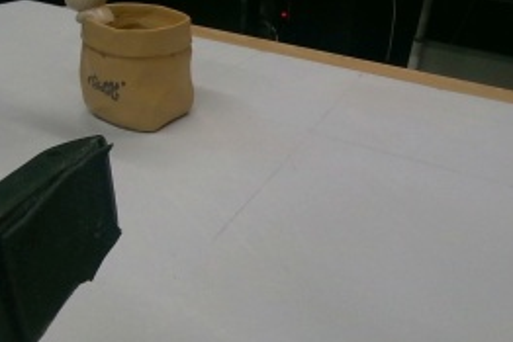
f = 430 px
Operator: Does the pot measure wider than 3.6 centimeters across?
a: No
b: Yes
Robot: b
